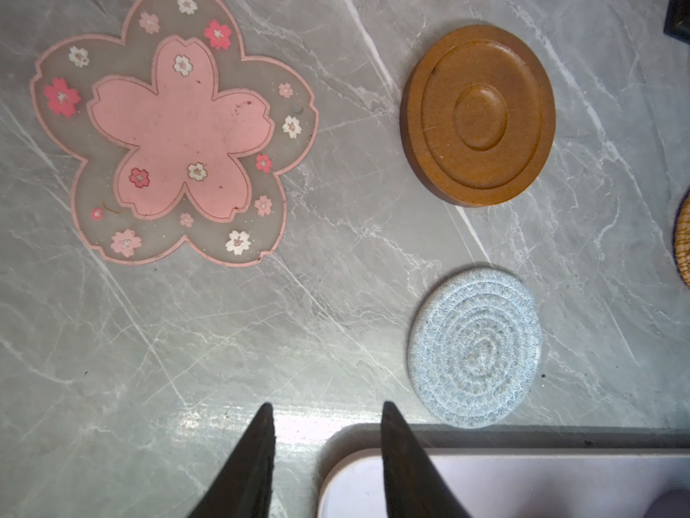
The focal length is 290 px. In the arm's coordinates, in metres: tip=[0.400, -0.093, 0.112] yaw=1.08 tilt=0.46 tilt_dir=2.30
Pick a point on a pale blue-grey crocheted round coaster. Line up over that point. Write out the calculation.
Pale blue-grey crocheted round coaster: at (475, 333)
Spot straight below the gripper: (299, 331)
Offset right in the picture ≈ 0.124 m
Offset up in the picture ≈ -0.005 m
Picture right, in the arm's axes = (cos(yaw), sin(yaw)) = (cos(1.08), sin(1.08)) = (0.471, 0.882)
Picture up, in the arm's axes = (-sin(yaw), cos(yaw)) = (-0.882, 0.471)
Move = offset right × picture right + offset up × picture up = 0.124 × (0.471, 0.882) + (-0.005) × (-0.882, 0.471) = (0.063, 0.107) m
Goal = tip + move = (0.400, -0.093) + (0.063, 0.107) = (0.463, 0.014) m
Distance to move = √(0.063² + 0.107²) = 0.124 m
Lined up before moving (within 0.02 m)? 0.124 ≥ 0.02, so no
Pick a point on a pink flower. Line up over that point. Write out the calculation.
Pink flower: at (64, 98)
Spot straight below the gripper: (299, 331)
Offset right in the picture ≈ -0.129 m
Offset up in the picture ≈ 0.129 m
Picture right, in the arm's axes = (cos(yaw), sin(yaw)) = (cos(1.08), sin(1.08)) = (0.471, 0.882)
Picture up, in the arm's axes = (-sin(yaw), cos(yaw)) = (-0.882, 0.471)
Move = offset right × picture right + offset up × picture up = -0.129 × (0.471, 0.882) + 0.129 × (-0.882, 0.471) = (-0.175, -0.053) m
Goal = tip + move = (0.400, -0.093) + (-0.175, -0.053) = (0.225, -0.146) m
Distance to move = √((-0.175)² + (-0.053)²) = 0.183 m
Lined up before moving (within 0.02 m)? 0.183 ≥ 0.02, so no
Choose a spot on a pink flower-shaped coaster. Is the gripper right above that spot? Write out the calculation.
Pink flower-shaped coaster: at (184, 121)
Spot straight below the gripper: (299, 331)
Offset right in the picture ≈ -0.067 m
Offset up in the picture ≈ 0.122 m
Picture right, in the arm's axes = (cos(yaw), sin(yaw)) = (cos(1.08), sin(1.08)) = (0.471, 0.882)
Picture up, in the arm's axes = (-sin(yaw), cos(yaw)) = (-0.882, 0.471)
Move = offset right × picture right + offset up × picture up = -0.067 × (0.471, 0.882) + 0.122 × (-0.882, 0.471) = (-0.139, -0.002) m
Goal = tip + move = (0.400, -0.093) + (-0.139, -0.002) = (0.261, -0.095) m
Distance to move = √((-0.139)² + (-0.002)²) = 0.139 m
Lined up (within 0.02 m)? 0.139 ≥ 0.02, so no
